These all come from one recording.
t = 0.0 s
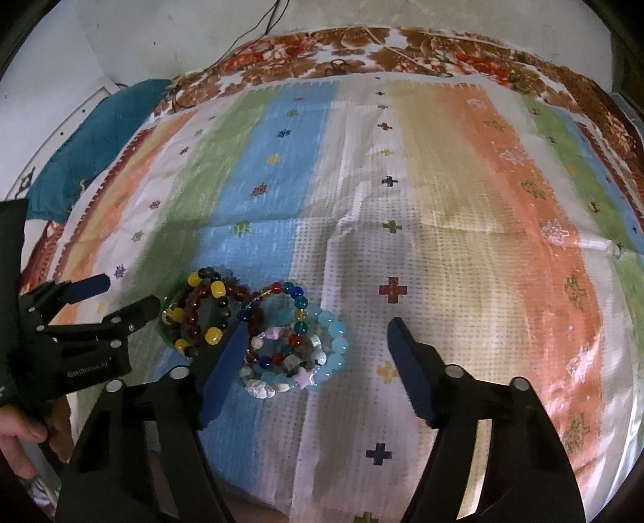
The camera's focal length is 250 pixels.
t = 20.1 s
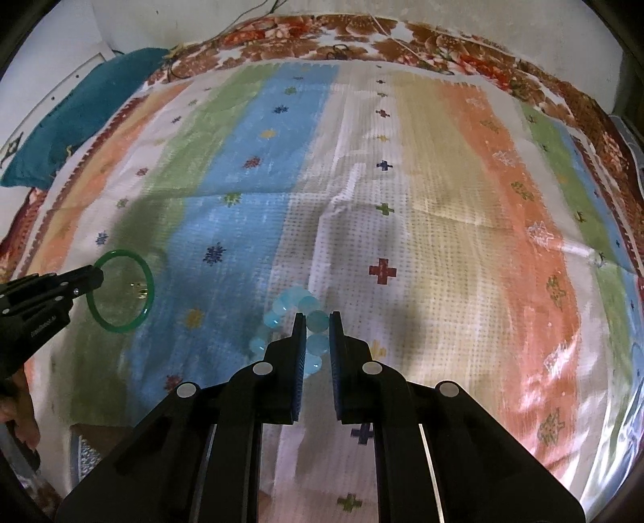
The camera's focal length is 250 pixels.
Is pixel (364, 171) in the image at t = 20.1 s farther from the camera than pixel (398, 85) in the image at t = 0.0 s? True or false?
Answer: false
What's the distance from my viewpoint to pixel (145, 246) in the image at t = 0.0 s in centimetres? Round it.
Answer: about 26 cm
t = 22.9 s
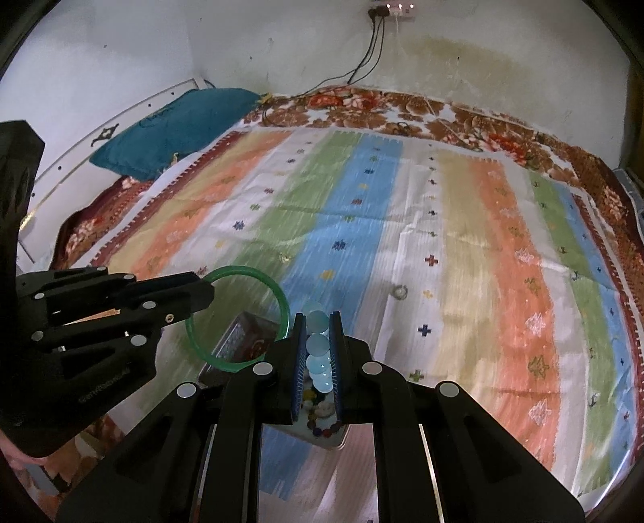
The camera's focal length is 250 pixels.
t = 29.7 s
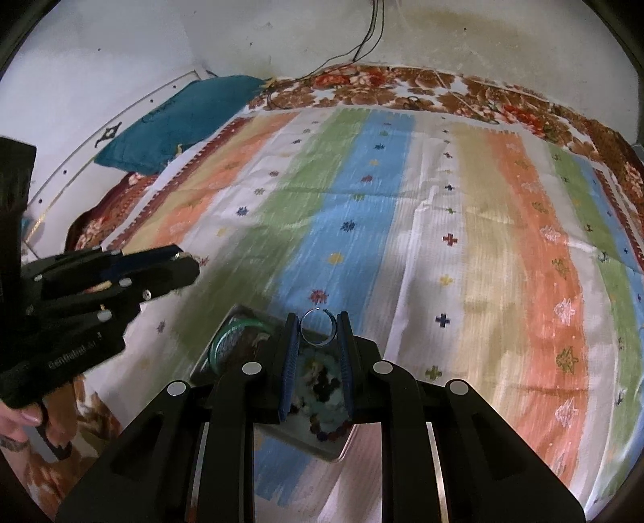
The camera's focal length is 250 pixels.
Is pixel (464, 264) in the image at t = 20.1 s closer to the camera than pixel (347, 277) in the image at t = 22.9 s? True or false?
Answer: true
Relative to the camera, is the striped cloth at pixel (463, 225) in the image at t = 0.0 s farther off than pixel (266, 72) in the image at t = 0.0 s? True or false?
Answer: false
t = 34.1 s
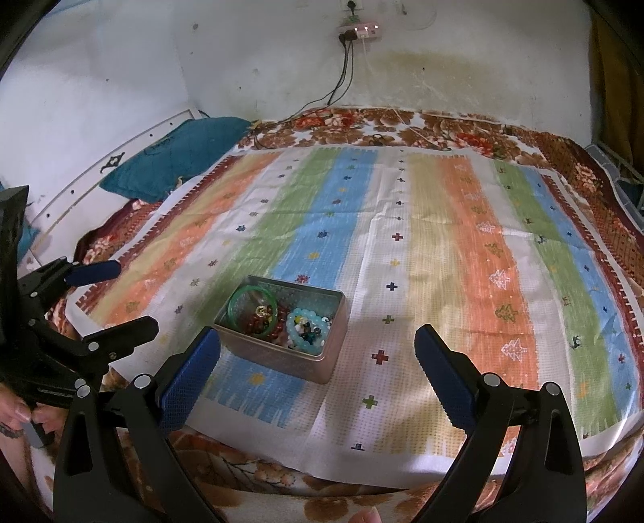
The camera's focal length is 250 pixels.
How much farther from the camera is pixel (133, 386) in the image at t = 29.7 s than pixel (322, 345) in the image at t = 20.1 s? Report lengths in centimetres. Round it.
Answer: 11 cm
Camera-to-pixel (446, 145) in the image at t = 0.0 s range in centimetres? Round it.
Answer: about 25 cm
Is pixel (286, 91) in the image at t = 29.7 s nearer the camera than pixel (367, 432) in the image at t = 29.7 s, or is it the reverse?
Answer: pixel (367, 432) in the image at t = 29.7 s
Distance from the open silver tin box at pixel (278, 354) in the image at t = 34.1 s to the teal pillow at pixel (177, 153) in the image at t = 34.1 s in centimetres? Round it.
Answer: about 88 cm
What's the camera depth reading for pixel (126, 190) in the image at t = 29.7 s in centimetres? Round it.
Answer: about 58 cm
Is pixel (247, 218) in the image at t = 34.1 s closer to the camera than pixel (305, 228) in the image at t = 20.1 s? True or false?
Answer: false
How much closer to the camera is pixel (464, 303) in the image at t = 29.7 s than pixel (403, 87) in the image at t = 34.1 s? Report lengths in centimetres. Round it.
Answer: 55 cm
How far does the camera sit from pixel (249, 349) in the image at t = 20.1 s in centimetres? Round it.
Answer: about 16 cm
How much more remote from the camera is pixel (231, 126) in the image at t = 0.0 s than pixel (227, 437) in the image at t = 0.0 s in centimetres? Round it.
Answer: about 22 cm
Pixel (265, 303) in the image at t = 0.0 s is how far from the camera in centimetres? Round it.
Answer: about 19 cm
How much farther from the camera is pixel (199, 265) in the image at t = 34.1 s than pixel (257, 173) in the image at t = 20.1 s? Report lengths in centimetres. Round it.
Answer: 21 cm
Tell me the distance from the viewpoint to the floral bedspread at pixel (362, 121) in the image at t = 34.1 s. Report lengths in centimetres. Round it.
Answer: about 89 cm
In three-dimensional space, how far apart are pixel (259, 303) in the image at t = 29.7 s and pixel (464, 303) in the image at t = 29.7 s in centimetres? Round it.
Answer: about 23 cm
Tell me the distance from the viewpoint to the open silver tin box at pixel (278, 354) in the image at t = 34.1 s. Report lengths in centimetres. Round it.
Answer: about 25 cm
